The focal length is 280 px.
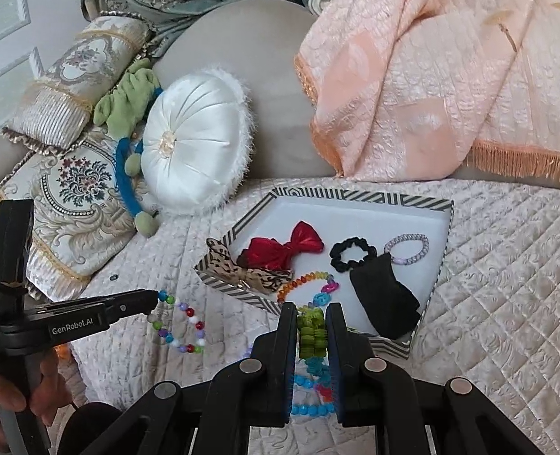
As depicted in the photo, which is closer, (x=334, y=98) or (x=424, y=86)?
(x=424, y=86)

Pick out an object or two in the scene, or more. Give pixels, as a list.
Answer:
- multicoloured bead bracelet [178,324]

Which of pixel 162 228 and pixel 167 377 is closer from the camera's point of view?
pixel 167 377

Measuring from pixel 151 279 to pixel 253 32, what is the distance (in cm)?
61.1

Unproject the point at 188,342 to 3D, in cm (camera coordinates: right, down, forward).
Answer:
(-12.7, 15.3, 33.9)

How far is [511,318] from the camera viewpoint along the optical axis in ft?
0.67

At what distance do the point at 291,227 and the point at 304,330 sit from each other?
0.36 metres

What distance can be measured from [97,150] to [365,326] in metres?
0.91

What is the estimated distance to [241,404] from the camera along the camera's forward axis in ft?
0.20

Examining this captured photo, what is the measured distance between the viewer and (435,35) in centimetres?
34.4

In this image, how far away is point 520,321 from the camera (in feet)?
0.64

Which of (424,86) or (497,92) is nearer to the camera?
(497,92)

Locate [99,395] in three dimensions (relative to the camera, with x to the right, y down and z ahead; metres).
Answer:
(-0.317, 0.277, 0.334)

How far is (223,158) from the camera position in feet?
1.92

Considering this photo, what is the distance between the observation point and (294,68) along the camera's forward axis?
0.54 m

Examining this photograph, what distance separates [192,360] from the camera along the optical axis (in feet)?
1.03

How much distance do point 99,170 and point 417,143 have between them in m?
0.85

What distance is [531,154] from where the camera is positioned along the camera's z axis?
0.30 meters
